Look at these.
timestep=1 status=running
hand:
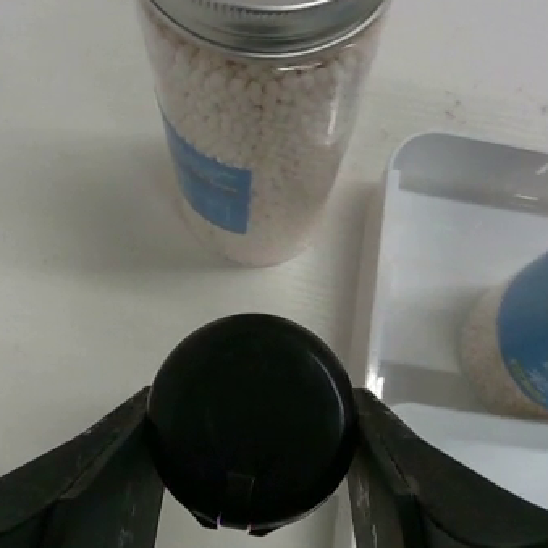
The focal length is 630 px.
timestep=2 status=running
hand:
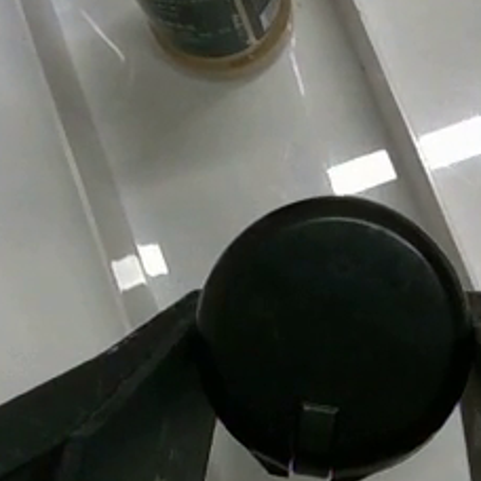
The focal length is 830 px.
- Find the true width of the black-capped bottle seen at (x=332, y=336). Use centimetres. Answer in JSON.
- {"value_cm": 4.0}
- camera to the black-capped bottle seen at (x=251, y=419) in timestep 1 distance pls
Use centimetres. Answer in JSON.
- {"value_cm": 12.0}
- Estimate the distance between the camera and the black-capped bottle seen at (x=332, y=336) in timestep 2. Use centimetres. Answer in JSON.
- {"value_cm": 12.0}
